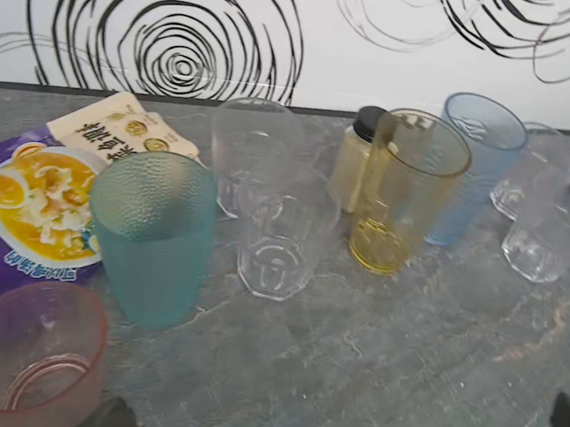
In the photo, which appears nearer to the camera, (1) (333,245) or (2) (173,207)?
(2) (173,207)

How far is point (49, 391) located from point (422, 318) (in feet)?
0.973

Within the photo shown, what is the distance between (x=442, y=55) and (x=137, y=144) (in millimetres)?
418

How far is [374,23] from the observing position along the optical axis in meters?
0.567

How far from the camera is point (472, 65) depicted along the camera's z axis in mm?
621

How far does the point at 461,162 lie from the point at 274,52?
312 millimetres

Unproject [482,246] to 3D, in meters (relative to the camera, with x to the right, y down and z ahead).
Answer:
(0.224, 0.035, 0.495)

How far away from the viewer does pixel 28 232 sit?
0.408 metres

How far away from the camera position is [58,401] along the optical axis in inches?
10.69

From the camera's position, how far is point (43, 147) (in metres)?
0.459

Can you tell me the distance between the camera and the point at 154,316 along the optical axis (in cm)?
36.9

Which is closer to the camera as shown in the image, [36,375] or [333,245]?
[36,375]

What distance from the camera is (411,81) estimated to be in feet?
2.072

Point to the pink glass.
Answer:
(31, 363)

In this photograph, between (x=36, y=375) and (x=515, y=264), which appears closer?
(x=36, y=375)

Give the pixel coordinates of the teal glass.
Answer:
[155,237]

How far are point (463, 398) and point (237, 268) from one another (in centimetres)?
22.0

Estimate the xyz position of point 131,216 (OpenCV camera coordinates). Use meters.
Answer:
(-0.108, 0.000, 0.351)

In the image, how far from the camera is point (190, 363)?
37.2 centimetres
